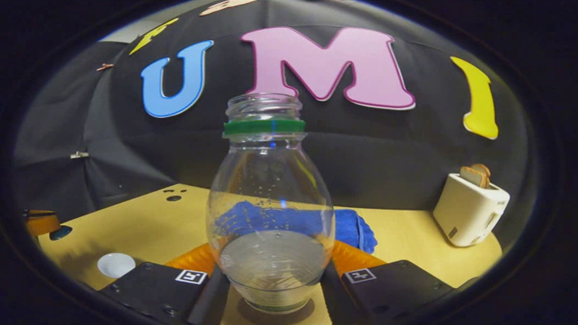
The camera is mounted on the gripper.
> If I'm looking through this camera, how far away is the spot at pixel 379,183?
The camera is 38.7 cm from the spot at pixel 379,183.
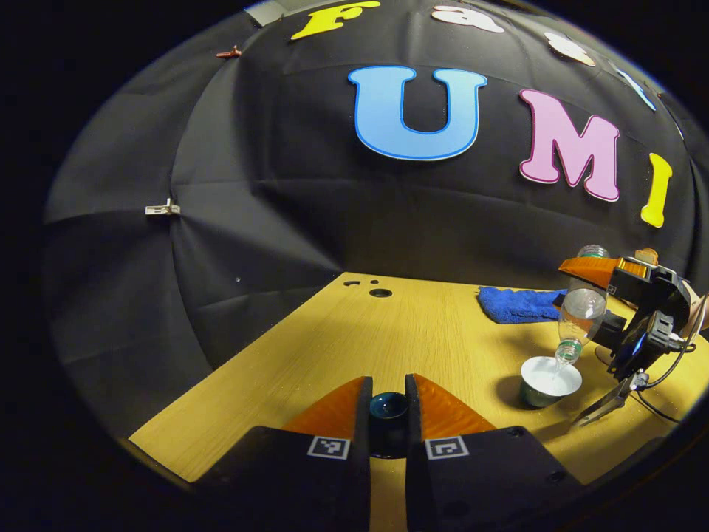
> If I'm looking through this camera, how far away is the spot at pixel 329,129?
The camera is 48.7 cm from the spot at pixel 329,129.
